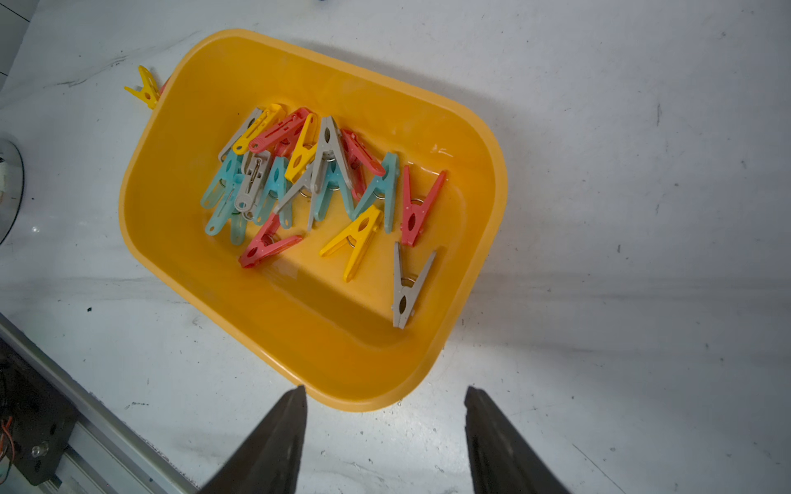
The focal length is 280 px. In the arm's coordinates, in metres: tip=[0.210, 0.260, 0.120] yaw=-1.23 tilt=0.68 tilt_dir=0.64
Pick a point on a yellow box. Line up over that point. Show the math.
Yellow box: pixel (314, 323)
Where the gripper would land: (409, 373)
Offset right in the picture: about -0.081 m
Offset up in the picture: about 0.017 m
Picture right, in the arm's axes = (cos(yaw), sin(yaw)) = (cos(-1.23), sin(-1.23)) = (0.334, -0.942)
Picture up, in the arm's axes = (-sin(yaw), cos(yaw)) = (0.942, 0.334)
Move = offset right * picture right + offset up * picture up = -0.081 * (0.334, -0.942) + 0.017 * (0.942, 0.334) = (-0.011, 0.082) m
Goal = tip + move = (0.210, 0.260) + (-0.011, 0.082) = (0.199, 0.342) m
Length of the move = sqrt((-0.011)^2 + 0.082^2) = 0.083 m
Lined up already (within 0.02 m)? 0.083 >= 0.02, so no
